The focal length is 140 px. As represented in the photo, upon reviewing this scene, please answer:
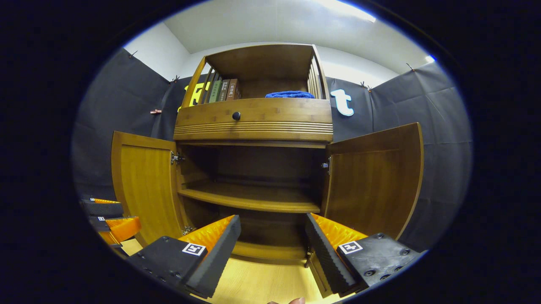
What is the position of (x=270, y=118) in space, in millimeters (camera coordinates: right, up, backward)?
(-2, 116, -355)

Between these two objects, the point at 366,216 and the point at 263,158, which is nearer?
the point at 366,216

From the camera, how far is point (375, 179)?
0.485 ft

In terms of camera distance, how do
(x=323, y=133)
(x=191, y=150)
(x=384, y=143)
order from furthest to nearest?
(x=191, y=150)
(x=323, y=133)
(x=384, y=143)

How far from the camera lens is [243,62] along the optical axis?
21.77 inches

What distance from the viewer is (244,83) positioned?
0.76 m

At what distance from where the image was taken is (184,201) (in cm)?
41.5

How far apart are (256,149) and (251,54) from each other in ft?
1.91

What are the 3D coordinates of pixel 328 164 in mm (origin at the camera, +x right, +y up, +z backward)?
(146, -26, -322)

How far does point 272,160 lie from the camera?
2.330 feet

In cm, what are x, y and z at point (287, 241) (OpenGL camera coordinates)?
(7.2, -44.8, -49.7)

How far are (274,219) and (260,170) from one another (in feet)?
1.10

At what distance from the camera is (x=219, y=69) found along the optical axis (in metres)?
0.58

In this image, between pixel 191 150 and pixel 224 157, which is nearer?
pixel 191 150

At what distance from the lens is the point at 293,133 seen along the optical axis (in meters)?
0.34

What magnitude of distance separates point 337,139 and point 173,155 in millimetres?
987

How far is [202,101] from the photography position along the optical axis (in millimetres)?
591

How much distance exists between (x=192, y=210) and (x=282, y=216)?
48.1 cm

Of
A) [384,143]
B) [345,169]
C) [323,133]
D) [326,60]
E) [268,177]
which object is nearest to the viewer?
[384,143]

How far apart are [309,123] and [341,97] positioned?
0.88 m

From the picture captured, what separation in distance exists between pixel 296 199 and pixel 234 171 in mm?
396

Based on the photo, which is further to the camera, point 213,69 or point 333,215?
point 213,69

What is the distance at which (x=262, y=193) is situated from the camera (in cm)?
52.0
